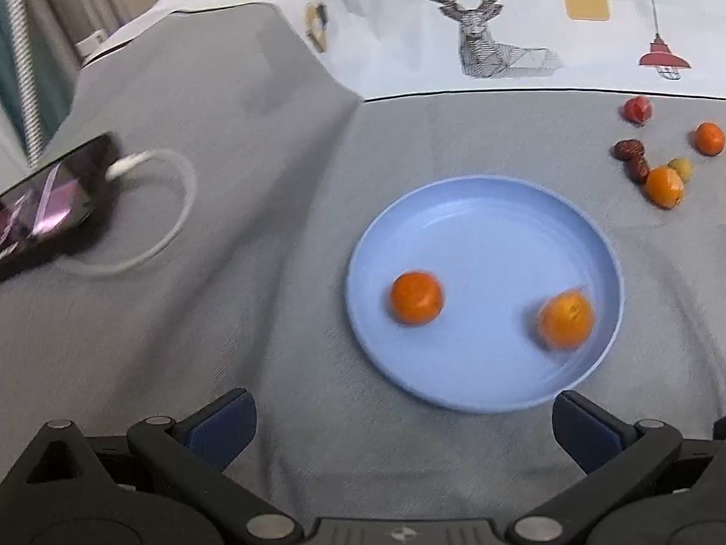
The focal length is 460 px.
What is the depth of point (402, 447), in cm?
27.5
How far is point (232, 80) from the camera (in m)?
0.303
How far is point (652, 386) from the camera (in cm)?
28.4
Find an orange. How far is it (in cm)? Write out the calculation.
Pixel: (414, 296)
Edges: (390, 297), (443, 297)
Size in pixels = 443 − 390 = 53 px
Physical size ≈ 3.7 cm
Depth = focal length × physical size ÷ size in pixels = 460 × 3.7 ÷ 53 = 32.1 cm
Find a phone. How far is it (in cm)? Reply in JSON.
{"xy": [57, 212], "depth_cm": 18.6}
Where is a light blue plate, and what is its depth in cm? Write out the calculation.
Pixel: (503, 246)
Edges: (347, 284), (623, 304)
Size in pixels = √((623 − 347)² + (304 − 284)²) = 277 px
Physical size ≈ 19.9 cm
Depth = focal length × physical size ÷ size in pixels = 460 × 19.9 ÷ 277 = 33.0 cm
